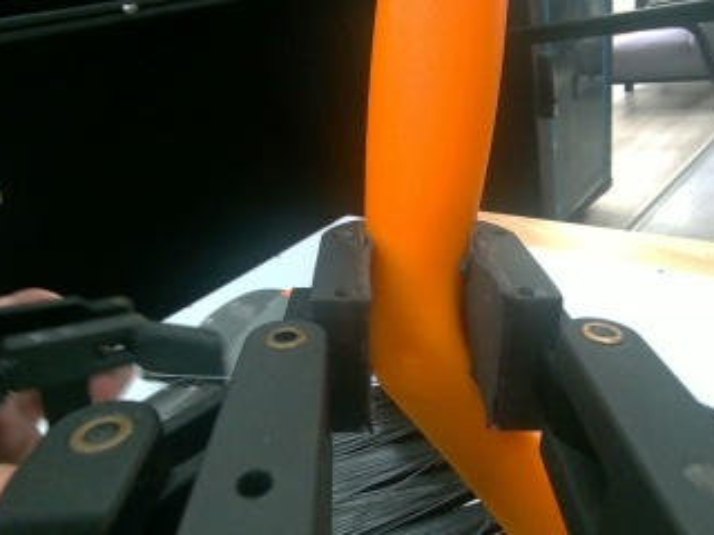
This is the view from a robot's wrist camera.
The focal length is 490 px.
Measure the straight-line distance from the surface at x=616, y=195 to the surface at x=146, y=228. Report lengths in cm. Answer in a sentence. The surface at x=616, y=195 and the surface at x=146, y=228 sit about 179.1 cm from each other.
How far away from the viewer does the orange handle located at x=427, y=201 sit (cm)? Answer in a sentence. From where the picture was taken, the orange handle located at x=427, y=201 is about 8.7 cm away.
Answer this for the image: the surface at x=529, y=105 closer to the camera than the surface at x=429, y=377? No
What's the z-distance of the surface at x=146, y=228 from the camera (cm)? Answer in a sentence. The image puts the surface at x=146, y=228 at a depth of 103.0 cm.
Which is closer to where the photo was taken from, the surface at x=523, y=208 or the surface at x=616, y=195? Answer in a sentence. Out of the surface at x=523, y=208 and the surface at x=616, y=195, closest to the camera is the surface at x=523, y=208.
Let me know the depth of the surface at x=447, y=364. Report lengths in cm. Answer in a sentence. The surface at x=447, y=364 has a depth from the camera of 9.3 cm.
